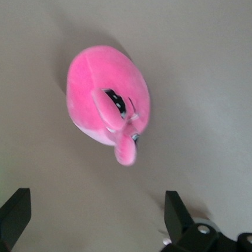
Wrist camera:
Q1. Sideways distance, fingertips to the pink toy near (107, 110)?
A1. 0.004 m right

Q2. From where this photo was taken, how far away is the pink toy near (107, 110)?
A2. Roughly 0.303 m

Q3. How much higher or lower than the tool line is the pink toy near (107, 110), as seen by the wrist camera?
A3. 0.061 m up

